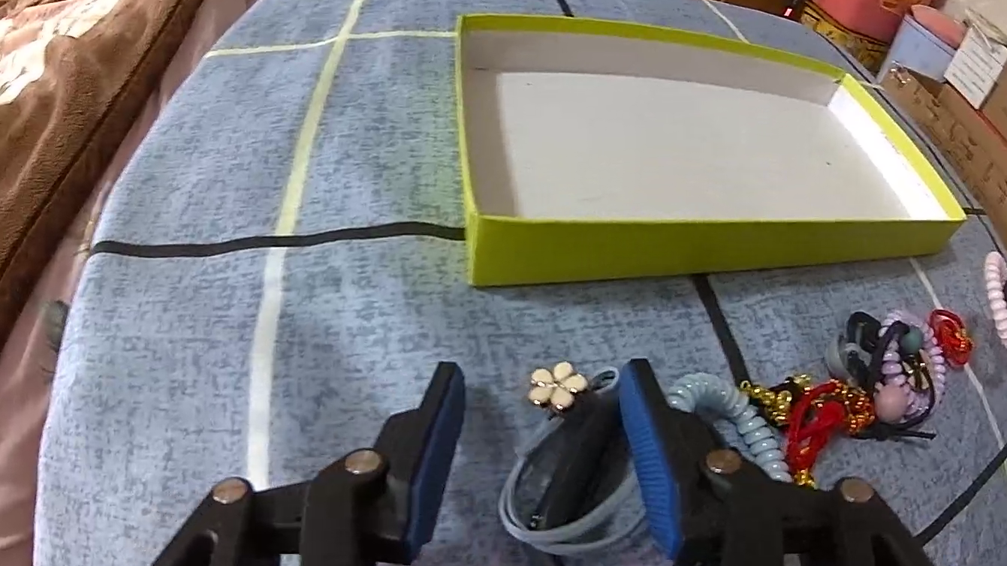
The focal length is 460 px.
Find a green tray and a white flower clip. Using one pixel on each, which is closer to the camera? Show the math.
Green tray: at (697, 249), depth ~ 15.3 cm
White flower clip: at (559, 385), depth ~ 12.8 cm
Comparison: 12.8 < 15.3
Closer to the camera: white flower clip
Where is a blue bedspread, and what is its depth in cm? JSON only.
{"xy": [194, 338], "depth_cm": 11.9}
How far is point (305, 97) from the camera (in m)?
0.207
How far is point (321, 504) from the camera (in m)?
0.062
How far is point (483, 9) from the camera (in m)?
0.294
